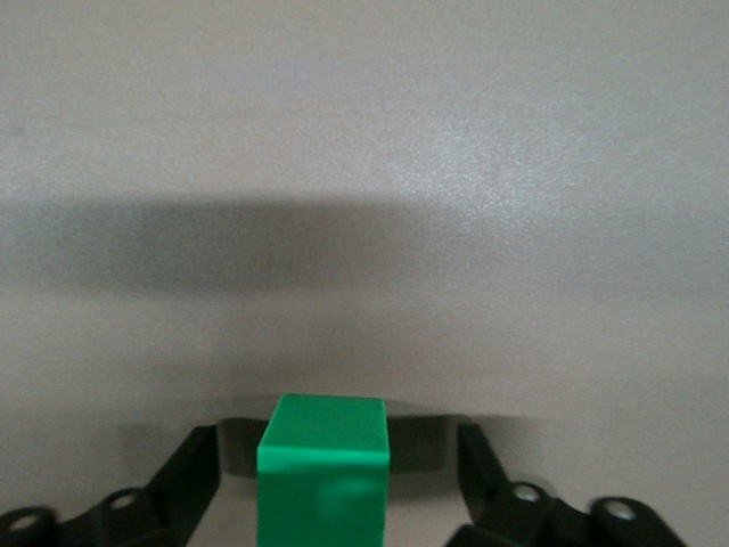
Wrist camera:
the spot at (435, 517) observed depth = 150 mm.
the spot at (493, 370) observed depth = 142 mm.
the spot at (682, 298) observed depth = 138 mm.
